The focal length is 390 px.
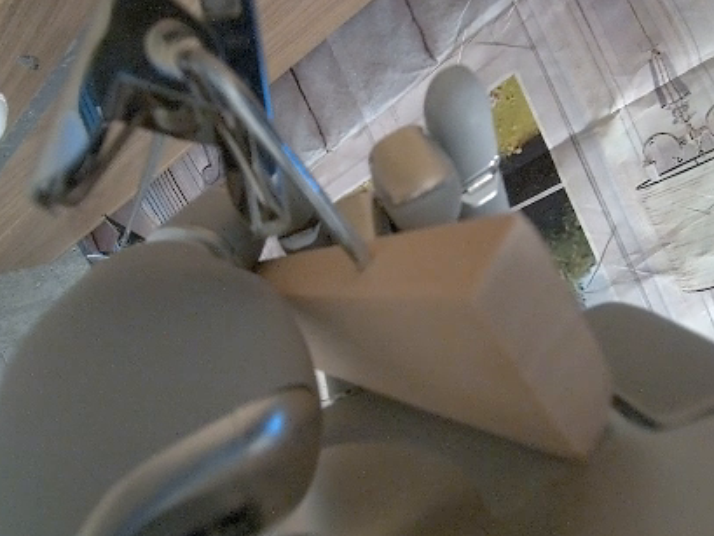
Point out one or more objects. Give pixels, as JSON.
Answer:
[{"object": "pale block", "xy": [466, 341]}, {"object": "metal clip", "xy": [178, 70]}]

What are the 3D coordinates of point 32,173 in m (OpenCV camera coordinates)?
(-0.410, -0.109, 0.509)

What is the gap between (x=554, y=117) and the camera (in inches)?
16.18

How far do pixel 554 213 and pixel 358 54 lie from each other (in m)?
0.314

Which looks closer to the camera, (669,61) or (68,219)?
(669,61)

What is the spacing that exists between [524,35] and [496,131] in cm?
9.3

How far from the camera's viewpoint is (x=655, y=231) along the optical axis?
1.240 ft

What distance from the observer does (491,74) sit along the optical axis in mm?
440

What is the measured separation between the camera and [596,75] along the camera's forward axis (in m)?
0.388

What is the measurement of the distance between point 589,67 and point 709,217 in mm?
177

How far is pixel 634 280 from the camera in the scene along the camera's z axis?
1.287 feet

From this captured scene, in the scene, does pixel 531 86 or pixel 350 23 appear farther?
pixel 350 23

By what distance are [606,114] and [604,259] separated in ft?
0.446

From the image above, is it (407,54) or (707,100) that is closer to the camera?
(707,100)

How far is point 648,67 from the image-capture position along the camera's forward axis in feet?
1.204

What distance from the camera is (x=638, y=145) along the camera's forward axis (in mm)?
377

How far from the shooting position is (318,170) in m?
0.588

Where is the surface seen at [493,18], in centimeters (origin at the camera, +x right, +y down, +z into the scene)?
(15.3, -25.6, 43.2)
